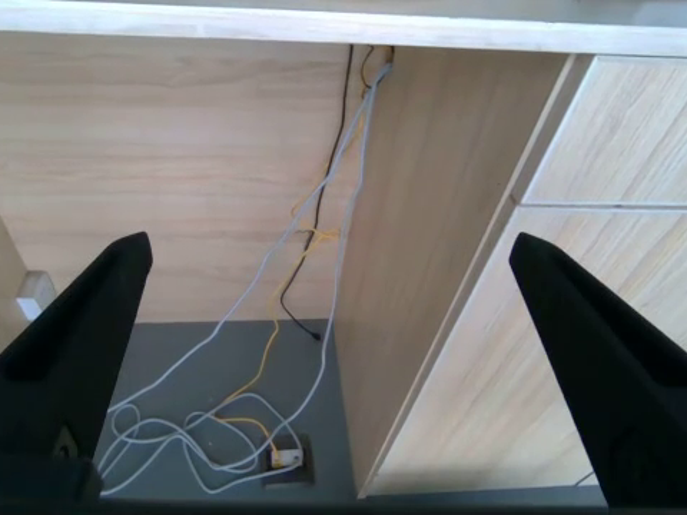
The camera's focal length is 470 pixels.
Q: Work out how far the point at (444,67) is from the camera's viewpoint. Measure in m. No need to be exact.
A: About 0.58m.
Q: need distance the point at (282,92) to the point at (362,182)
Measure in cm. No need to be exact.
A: About 23cm.
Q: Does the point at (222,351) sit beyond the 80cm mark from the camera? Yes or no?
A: Yes.
